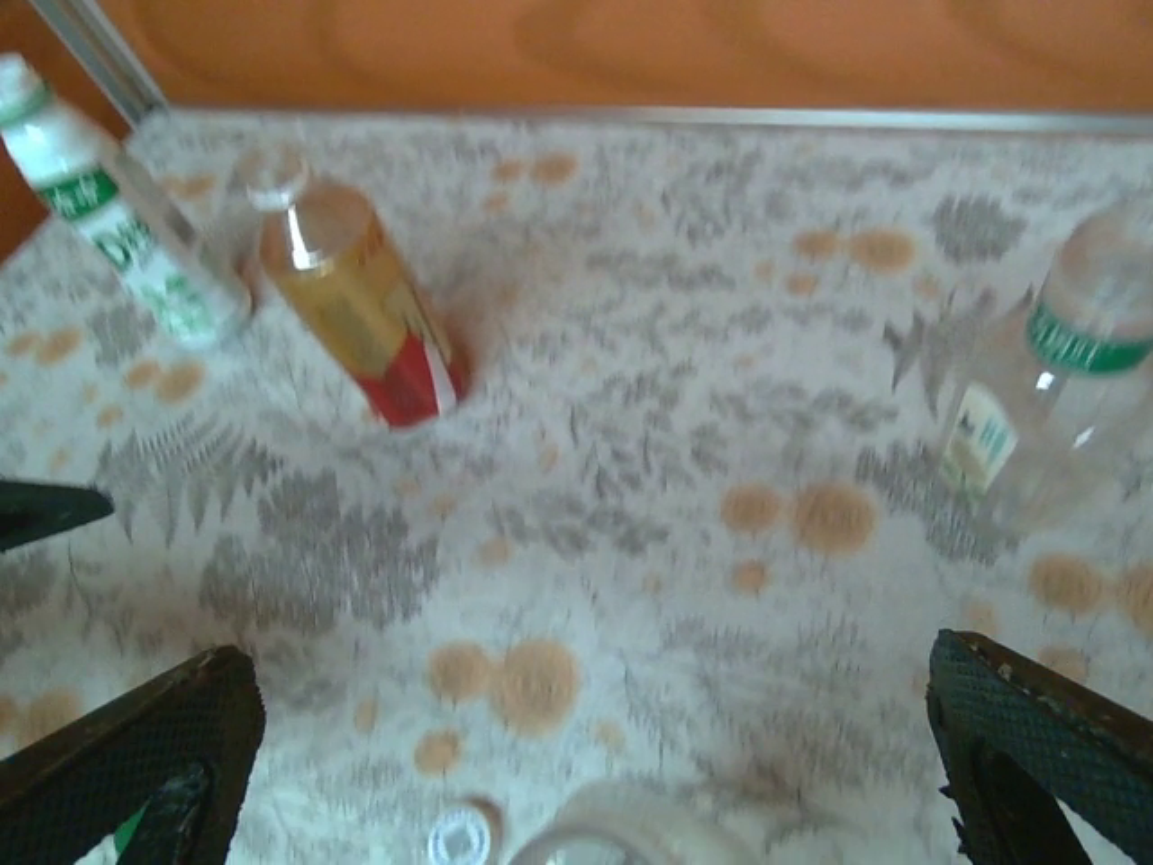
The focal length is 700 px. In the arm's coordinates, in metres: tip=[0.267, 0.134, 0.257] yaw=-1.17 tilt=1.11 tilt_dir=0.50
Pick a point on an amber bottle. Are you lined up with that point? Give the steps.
Amber bottle: pixel (363, 307)
Where the gripper would land if it went straight down: (708, 858)
Offset right in the image ≈ -0.141 m
Offset up in the image ≈ 0.237 m
Image right, in the arm's axes = (cos(yaw), sin(yaw)) = (cos(-1.17), sin(-1.17)) = (0.390, -0.921)
Image up, in the arm's axes = (-sin(yaw), cos(yaw)) = (0.921, 0.390)
Move = offset right × image right + offset up × image up = -0.141 × (0.390, -0.921) + 0.237 × (0.921, 0.390) = (0.163, 0.222) m
New position = tip + move = (0.267, 0.134) + (0.163, 0.222) = (0.430, 0.356) m
Length of the move = √(0.163² + 0.222²) = 0.275 m
Lined up (within 0.02 m)? 0.275 ≥ 0.02, so no
